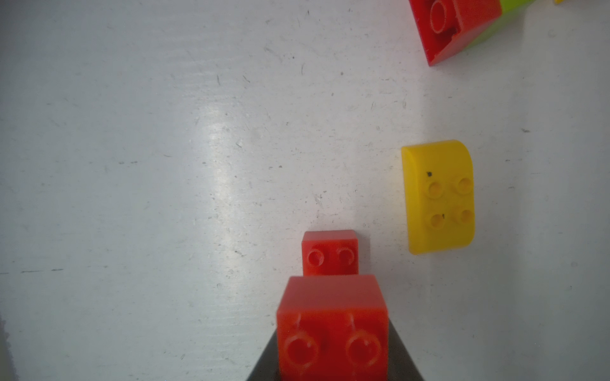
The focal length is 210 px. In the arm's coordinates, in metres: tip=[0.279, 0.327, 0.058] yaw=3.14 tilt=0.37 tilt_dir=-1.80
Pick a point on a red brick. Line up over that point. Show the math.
Red brick: at (332, 303)
Spot straight below the gripper: (317, 273)
Error right in the image ≈ -0.003 m
Error up in the image ≈ 0.025 m, after correcting for the viewing angle (in raw pixels, the point is below the landing spot)
Image right, in the arm's axes = (cos(yaw), sin(yaw)) = (cos(3.14), sin(3.14)) = (-1.000, 0.002)
Image up, in the arm's axes = (-sin(yaw), cos(yaw)) = (-0.002, -1.000)
Move = error right * image right + error up * image up = -0.003 * (-1.000, 0.002) + 0.025 * (-0.002, -1.000) = (0.003, -0.025) m
Goal = tip + move = (0.279, 0.327) + (0.003, -0.025) = (0.282, 0.302) m
Distance to move = sqrt(0.003^2 + (-0.025)^2) = 0.025 m
Lined up before moving (within 0.02 m)? 0.025 >= 0.02, so no
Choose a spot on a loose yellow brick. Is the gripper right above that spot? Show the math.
Loose yellow brick: at (438, 197)
Spot straight below the gripper: (317, 273)
Error right in the image ≈ 0.063 m
Error up in the image ≈ 0.048 m
Image right, in the arm's axes = (cos(yaw), sin(yaw)) = (cos(3.14), sin(3.14)) = (-1.000, 0.002)
Image up, in the arm's axes = (-sin(yaw), cos(yaw)) = (-0.002, -1.000)
Move = error right * image right + error up * image up = 0.063 * (-1.000, 0.002) + 0.048 * (-0.002, -1.000) = (-0.063, -0.048) m
Goal = tip + move = (0.279, 0.327) + (-0.063, -0.048) = (0.216, 0.279) m
Distance to move = sqrt((-0.063)^2 + (-0.048)^2) = 0.079 m
Lined up (within 0.02 m)? 0.079 >= 0.02, so no
